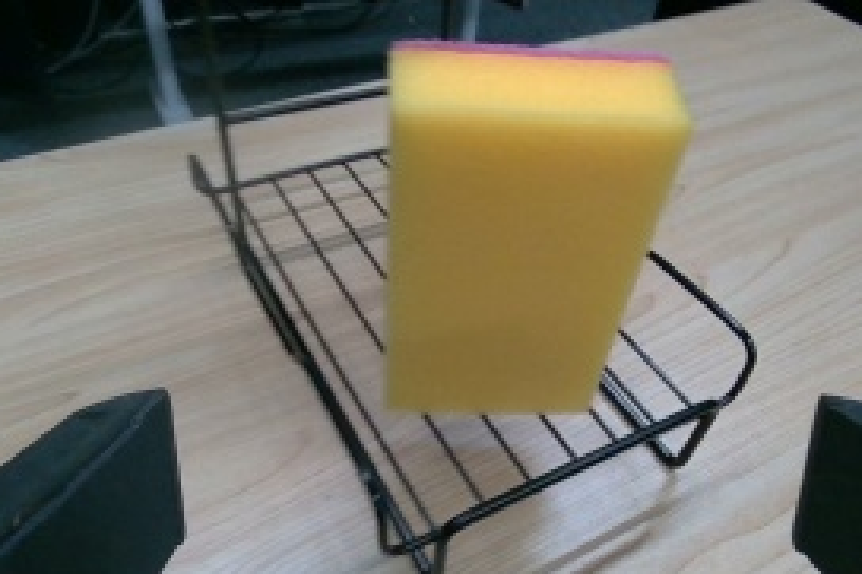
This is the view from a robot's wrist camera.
With the yellow sponge as reference, camera depth of the rack at (438, 464): farther.
The way the yellow sponge must go, vertically in the frame, to land at the rack at (438, 464) is down.
